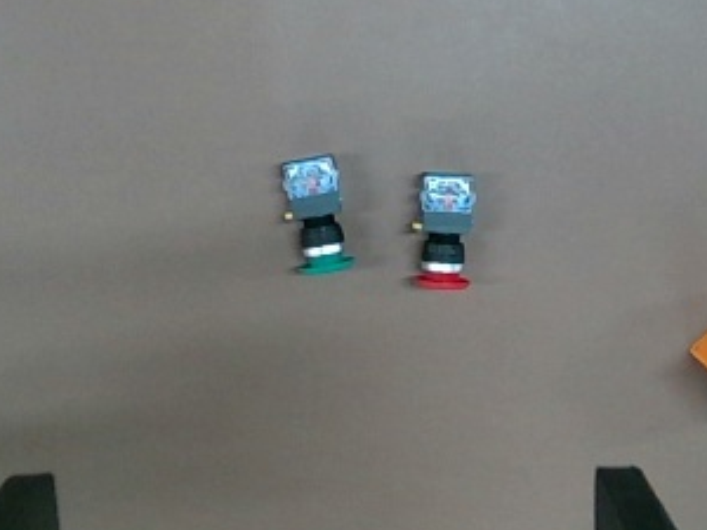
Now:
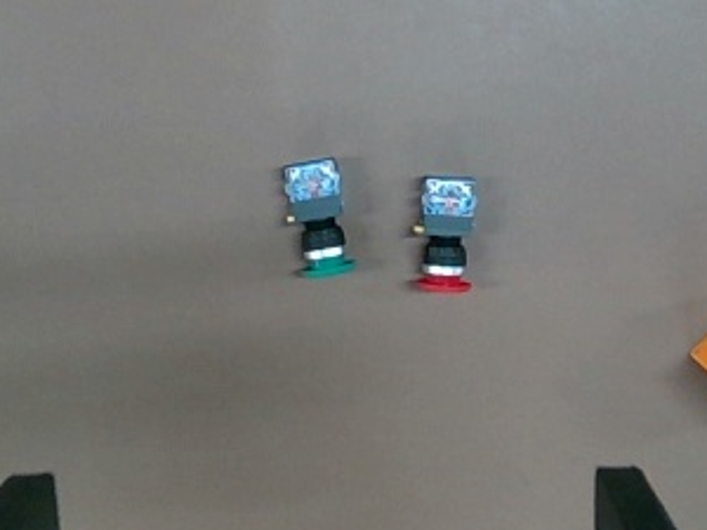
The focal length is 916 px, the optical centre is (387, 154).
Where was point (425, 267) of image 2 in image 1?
[424, 264]
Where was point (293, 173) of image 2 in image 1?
[291, 170]
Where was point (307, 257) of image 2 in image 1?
[306, 254]
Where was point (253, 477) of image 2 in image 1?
[252, 474]
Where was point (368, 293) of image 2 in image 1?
[367, 290]
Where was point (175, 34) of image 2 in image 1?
[173, 30]
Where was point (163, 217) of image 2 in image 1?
[162, 215]
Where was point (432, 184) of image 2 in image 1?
[431, 181]
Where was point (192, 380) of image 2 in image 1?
[190, 377]
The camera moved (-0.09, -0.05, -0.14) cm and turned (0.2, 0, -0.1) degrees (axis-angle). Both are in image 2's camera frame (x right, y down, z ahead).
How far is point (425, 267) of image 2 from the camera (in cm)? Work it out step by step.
In image 1: (424, 264)
Lens distortion: small
Corrected for the turn = (424, 264) rotated by (-0.2, 0, 0.1) degrees = (424, 267)
Parallax in x = 424 - 425 = -1 px, too small to triangulate
Estimated depth ≈ 61.5 cm
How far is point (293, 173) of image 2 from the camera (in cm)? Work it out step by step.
In image 1: (291, 170)
Lens distortion: small
Corrected for the turn = (291, 170) rotated by (-0.2, 0, 0.1) degrees = (291, 173)
Parallax in x = 291 - 293 = -2 px, too small to triangulate
Estimated depth ≈ 60.9 cm
